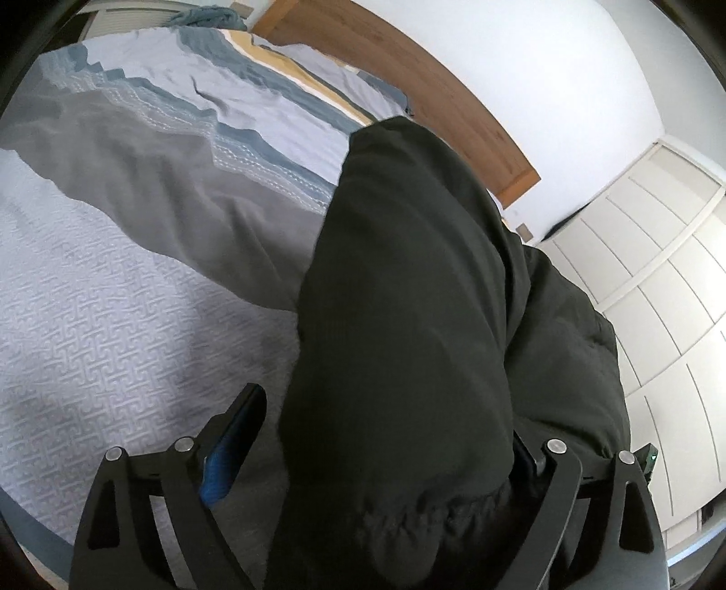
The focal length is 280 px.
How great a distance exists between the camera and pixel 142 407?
4.15 inches

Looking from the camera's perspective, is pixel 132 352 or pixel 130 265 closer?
pixel 132 352

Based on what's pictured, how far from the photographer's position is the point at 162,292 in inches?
5.82

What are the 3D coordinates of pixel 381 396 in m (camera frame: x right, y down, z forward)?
(0.003, 0.022, 0.069)

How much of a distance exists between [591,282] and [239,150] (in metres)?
1.780

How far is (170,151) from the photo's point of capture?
206 mm

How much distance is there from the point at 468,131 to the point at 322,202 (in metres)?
1.403

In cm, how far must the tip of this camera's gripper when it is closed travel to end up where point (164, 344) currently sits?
12.2

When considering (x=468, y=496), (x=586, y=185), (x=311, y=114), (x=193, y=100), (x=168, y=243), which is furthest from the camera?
(x=586, y=185)

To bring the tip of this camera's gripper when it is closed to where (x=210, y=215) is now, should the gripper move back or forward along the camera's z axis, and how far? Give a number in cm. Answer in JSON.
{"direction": "forward", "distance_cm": 8.1}

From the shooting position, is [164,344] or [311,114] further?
[311,114]

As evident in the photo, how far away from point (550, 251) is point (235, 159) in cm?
196.3

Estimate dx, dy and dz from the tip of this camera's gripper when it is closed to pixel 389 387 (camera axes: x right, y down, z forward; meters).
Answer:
(0.006, -0.015, -0.060)

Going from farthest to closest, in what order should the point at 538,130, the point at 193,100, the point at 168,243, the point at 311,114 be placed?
the point at 538,130, the point at 311,114, the point at 193,100, the point at 168,243

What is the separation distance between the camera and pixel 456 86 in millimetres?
1105

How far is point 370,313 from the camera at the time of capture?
3.13 inches

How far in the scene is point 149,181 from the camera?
0.174m

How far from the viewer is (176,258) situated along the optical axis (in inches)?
6.61

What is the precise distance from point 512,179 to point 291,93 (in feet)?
4.648

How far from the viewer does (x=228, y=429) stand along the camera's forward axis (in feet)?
0.258

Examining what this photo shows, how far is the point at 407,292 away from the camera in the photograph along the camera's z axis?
8.3 centimetres

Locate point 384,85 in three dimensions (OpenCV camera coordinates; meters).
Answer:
(0.074, -1.130, 1.086)

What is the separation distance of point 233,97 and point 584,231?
1.989 meters

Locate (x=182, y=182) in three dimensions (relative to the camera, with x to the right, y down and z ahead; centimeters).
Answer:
(-17.8, -12.1, 20.3)

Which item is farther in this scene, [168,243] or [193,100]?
[193,100]

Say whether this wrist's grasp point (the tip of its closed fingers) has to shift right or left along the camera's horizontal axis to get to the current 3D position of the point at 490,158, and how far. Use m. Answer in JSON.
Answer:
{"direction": "right", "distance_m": 0.720}

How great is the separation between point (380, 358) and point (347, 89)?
1314mm
